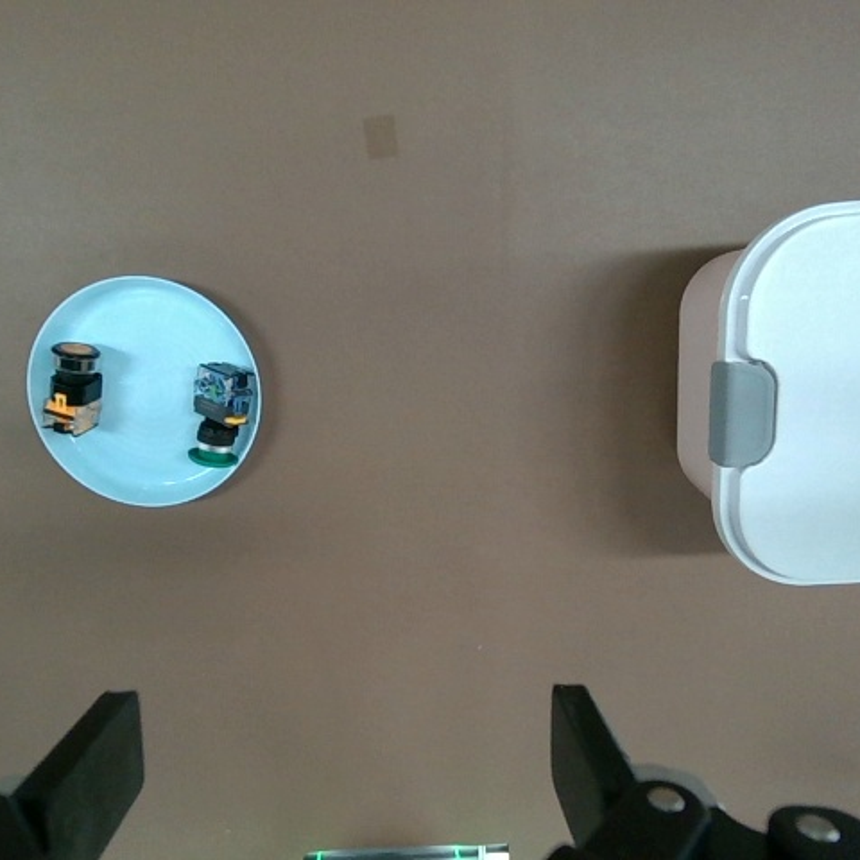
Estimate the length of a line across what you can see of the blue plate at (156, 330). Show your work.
Physical size ≈ 18.6 cm
Opposite edges: (144, 276), (144, 506)
Apparent size = 506 - 276 = 230 px
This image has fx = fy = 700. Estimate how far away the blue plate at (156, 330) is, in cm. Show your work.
Depth = focal length × physical size / apparent size = 700 × 18.6 / 230 = 56.6 cm
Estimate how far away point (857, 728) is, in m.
0.64
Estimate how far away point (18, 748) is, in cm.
64.3
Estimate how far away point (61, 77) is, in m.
0.52
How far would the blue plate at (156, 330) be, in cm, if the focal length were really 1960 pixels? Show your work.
Depth = focal length × physical size / apparent size = 1960 × 18.6 / 230 = 158.5 cm
